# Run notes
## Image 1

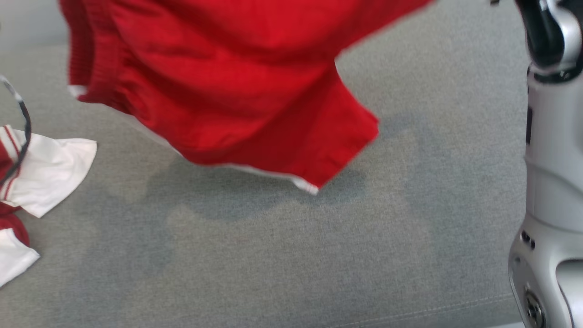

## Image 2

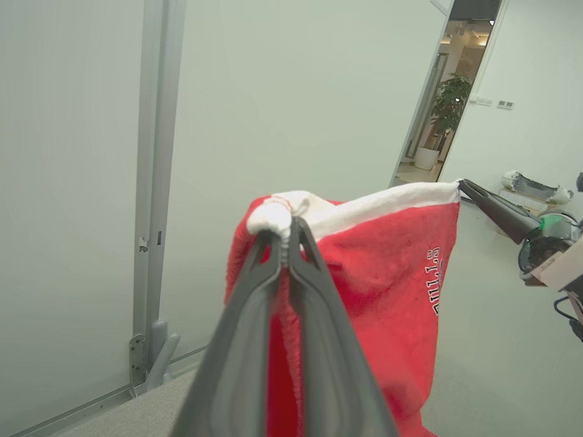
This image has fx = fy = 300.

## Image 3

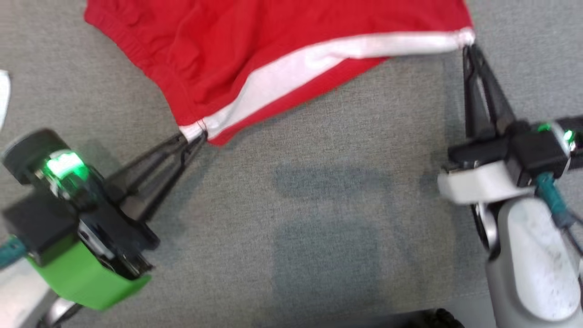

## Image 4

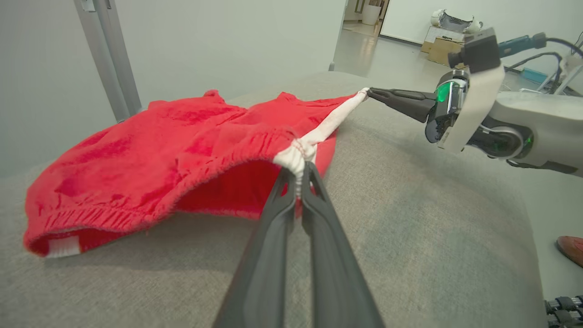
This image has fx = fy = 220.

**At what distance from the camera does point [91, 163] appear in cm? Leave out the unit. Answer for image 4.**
19.5

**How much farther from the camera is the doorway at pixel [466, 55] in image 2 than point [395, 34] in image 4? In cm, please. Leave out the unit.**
58.2

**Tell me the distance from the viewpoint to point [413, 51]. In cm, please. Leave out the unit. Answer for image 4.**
295.9

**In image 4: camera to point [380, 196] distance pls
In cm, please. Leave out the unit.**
23.6

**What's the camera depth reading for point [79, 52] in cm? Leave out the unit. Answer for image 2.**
41.6

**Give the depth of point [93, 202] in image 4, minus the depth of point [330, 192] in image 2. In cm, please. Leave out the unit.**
-87.0

